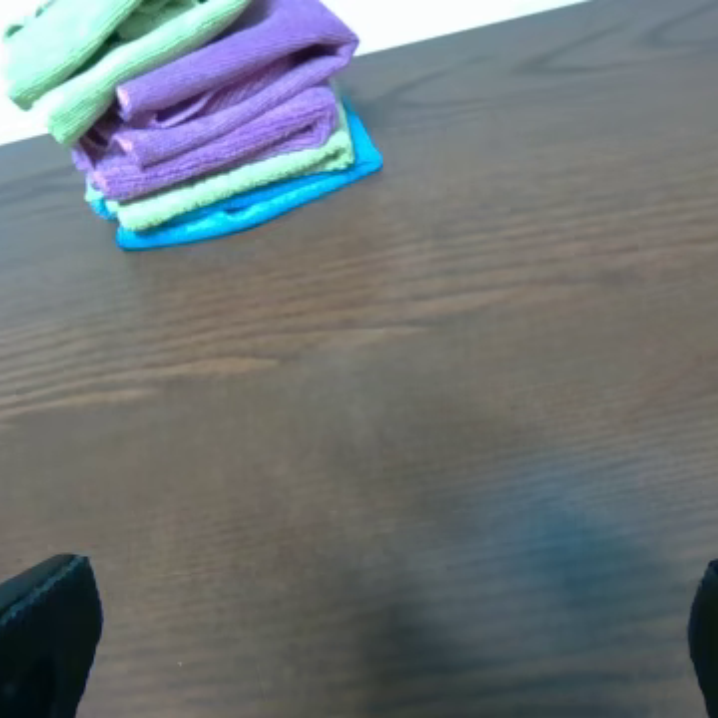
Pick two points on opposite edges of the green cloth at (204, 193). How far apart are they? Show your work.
True size ≈ 14.2 cm
Edges: (126, 226), (347, 134)
Apparent size = √((347 − 126)² + (226 − 134)²) = 239 px
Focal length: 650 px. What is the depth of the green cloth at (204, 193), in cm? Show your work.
Depth = focal length × true size / apparent size = 650 × 14.2 / 239 = 38.6 cm
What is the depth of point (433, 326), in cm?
31.6
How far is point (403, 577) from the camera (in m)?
0.232
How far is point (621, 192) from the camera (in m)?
0.360
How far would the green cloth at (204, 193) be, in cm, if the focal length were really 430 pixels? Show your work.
Depth = focal length × true size / apparent size = 430 × 14.2 / 239 = 25.5 cm
